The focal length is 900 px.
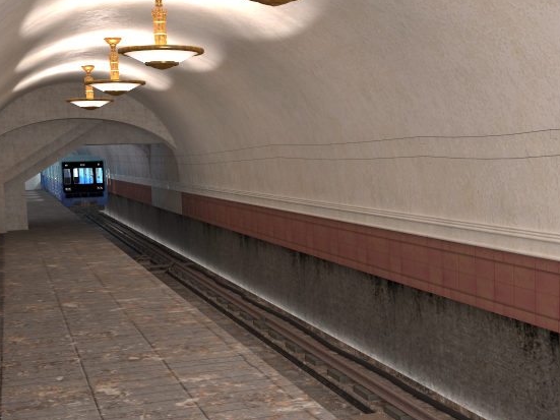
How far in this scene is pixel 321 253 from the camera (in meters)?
14.7

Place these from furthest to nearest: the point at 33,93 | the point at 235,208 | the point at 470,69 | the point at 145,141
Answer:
the point at 145,141 → the point at 33,93 → the point at 235,208 → the point at 470,69

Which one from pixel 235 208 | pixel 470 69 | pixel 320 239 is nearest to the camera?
pixel 470 69

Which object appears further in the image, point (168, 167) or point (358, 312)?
point (168, 167)

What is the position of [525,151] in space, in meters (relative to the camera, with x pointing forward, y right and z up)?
(8.35, 2.31, 0.56)

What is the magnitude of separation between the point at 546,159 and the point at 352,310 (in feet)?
20.1

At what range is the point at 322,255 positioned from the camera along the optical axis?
47.9 feet

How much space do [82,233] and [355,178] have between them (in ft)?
44.8

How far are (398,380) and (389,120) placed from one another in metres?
3.34

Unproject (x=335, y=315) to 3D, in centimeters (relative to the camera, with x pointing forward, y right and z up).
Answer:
(1445, 90, -170)

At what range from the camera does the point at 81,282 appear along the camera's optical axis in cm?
1517

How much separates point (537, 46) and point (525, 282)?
8.07ft

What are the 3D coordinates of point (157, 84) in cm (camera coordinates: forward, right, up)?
(2090, -275, 281)

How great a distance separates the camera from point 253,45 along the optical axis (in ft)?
42.9

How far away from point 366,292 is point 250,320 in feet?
13.1

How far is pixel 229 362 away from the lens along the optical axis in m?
8.88

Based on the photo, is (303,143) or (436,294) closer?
(436,294)

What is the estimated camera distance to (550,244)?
820 cm

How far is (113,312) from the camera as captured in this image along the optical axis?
1207cm

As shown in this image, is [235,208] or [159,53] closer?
[159,53]

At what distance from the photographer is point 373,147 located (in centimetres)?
1192

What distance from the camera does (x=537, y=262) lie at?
8.46m

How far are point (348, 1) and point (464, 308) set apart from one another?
3.64 meters
